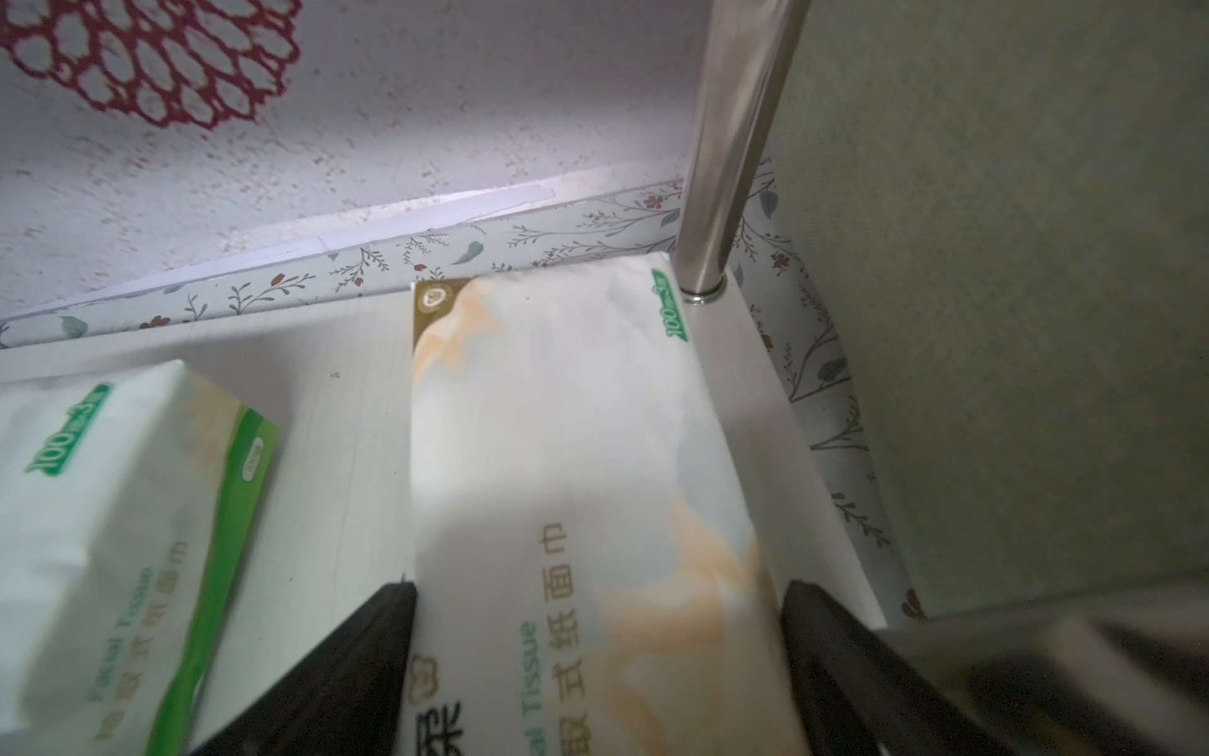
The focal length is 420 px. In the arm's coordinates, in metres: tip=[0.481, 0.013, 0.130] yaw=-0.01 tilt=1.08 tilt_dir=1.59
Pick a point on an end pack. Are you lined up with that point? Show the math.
End pack: at (576, 491)
Where the gripper would land, going straight down: (601, 611)
Offset right in the image ≈ -0.005 m
Offset up in the image ≈ 0.023 m
Image right, in the arm's axes = (cos(yaw), sin(yaw)) = (cos(-0.01), sin(-0.01)) = (1.000, -0.010)
Image up, in the arm's axes = (-sin(yaw), cos(yaw)) = (0.010, 1.000)
Move = offset right × image right + offset up × image up = -0.005 × (1.000, -0.010) + 0.023 × (0.010, 1.000) = (-0.005, 0.023) m
Target = tip + move = (0.481, 0.013) + (-0.005, 0.023) = (0.476, 0.036) m
Distance to move = √((-0.005)² + 0.023²) = 0.024 m
Lined up (within 0.02 m)? 0.024 ≥ 0.02, so no
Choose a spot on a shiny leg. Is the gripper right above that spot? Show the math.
Shiny leg: at (725, 131)
Where the gripper would land, going straight down: (601, 611)
Offset right in the image ≈ 0.045 m
Offset up in the image ≈ 0.136 m
Image right, in the arm's axes = (cos(yaw), sin(yaw)) = (cos(-0.01), sin(-0.01)) = (1.000, -0.010)
Image up, in the arm's axes = (-sin(yaw), cos(yaw)) = (0.010, 1.000)
Move = offset right × image right + offset up × image up = 0.045 × (1.000, -0.010) + 0.136 × (0.010, 1.000) = (0.046, 0.136) m
Target = tip + move = (0.481, 0.013) + (0.046, 0.136) = (0.527, 0.149) m
Distance to move = √(0.046² + 0.136²) = 0.144 m
Lined up (within 0.02 m)? 0.144 ≥ 0.02, so no
